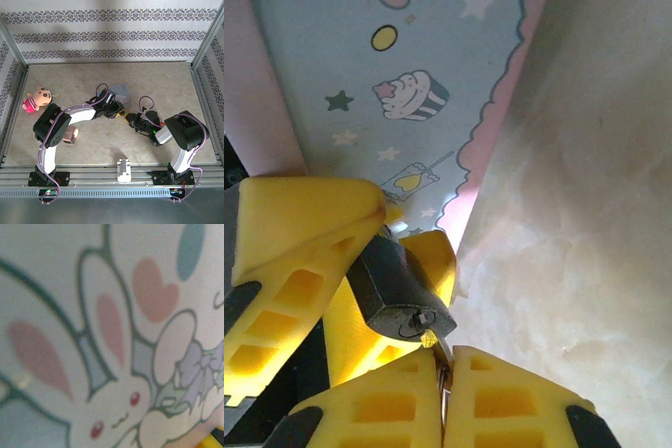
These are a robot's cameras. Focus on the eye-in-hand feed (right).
Which is farther away in this picture, the spot at pixel <232, 202> or the spot at pixel <344, 46>? the spot at pixel <232, 202>
Identify the one closer to the camera: the spot at pixel <357, 166> or the key seen at <442, 376>. the key seen at <442, 376>
Checking: how far is the padlock seen at <400, 301> from my camera right now? A rough figure will do. 92 mm
farther from camera: the spot at pixel <633, 314> or the spot at pixel <370, 401>? the spot at pixel <633, 314>
How far is the padlock seen at <400, 301> from the key seen at <442, 376>? A rough figure will do. 23 mm
Give me the range from the camera to the spot at pixel <488, 210>. A rough figure will do. 165 mm
Say the depth of the spot at pixel <419, 61>. A rough figure will do. 86 mm
